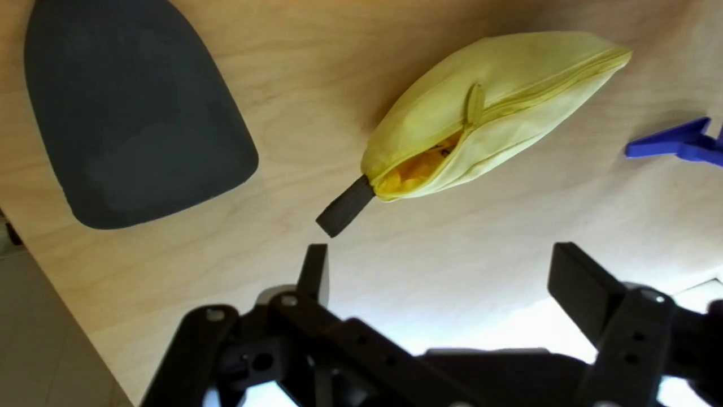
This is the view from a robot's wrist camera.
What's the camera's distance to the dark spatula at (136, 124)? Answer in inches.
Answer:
8.0 in.
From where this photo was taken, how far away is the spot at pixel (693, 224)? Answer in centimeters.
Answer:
52.0 cm.
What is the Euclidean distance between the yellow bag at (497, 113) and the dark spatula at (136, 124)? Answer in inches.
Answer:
8.0 in.
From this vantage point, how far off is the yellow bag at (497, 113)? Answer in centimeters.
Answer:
25.7 cm.
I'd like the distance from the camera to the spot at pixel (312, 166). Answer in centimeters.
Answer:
28.7 cm.
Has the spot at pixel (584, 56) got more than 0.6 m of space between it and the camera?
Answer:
No.
